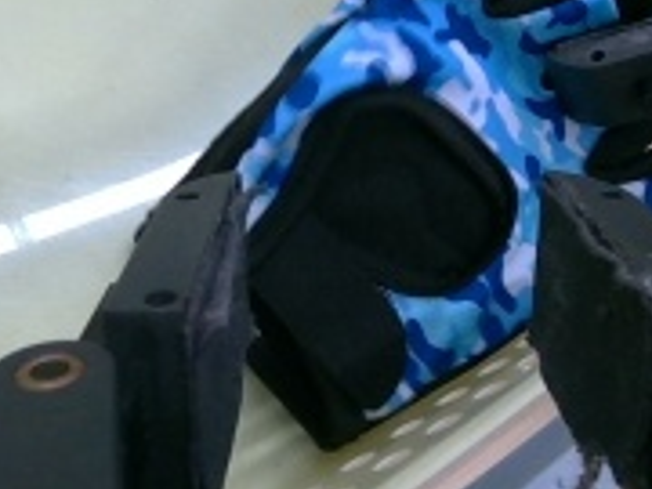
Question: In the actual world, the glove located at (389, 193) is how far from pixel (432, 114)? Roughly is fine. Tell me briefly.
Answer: Taking depth into account, the glove located at (389, 193) and pixel (432, 114) are 2 centimetres apart.

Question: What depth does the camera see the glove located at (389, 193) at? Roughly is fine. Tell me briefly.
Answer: Along the camera's viewing axis, the glove located at (389, 193) is 17 centimetres out.

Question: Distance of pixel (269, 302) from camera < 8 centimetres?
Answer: no

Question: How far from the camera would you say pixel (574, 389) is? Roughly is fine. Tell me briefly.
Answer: Looking through the camera, pixel (574, 389) is about 9 centimetres away.

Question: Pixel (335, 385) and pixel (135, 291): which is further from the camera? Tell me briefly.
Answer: Between pixel (335, 385) and pixel (135, 291), the one lying at greater depth is pixel (335, 385).

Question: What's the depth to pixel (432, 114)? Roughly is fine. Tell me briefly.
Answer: The range from the camera to pixel (432, 114) is 17 centimetres.

